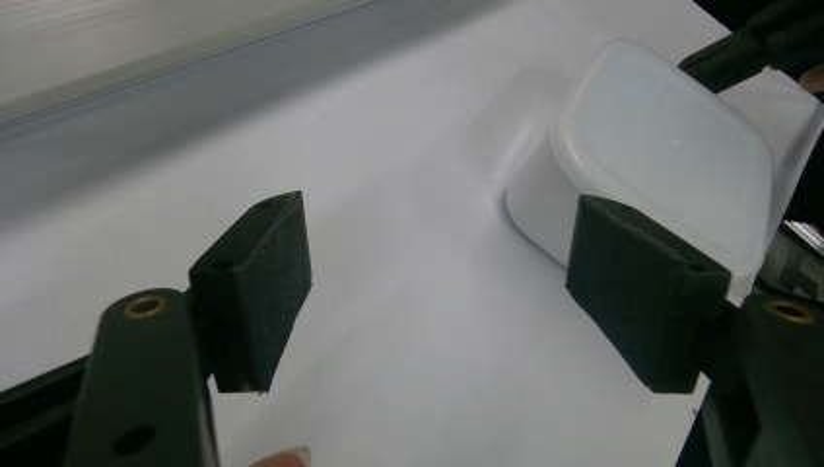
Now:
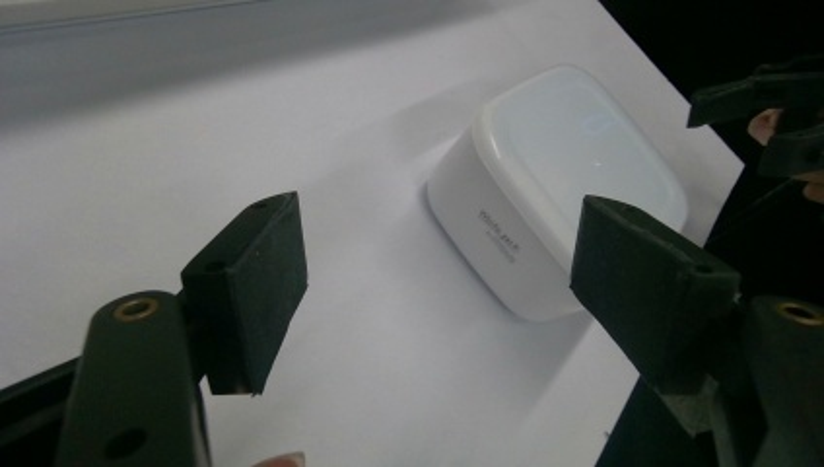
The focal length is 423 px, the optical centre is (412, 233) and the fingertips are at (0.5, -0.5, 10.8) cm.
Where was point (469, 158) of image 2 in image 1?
[548, 164]
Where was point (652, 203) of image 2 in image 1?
[732, 172]
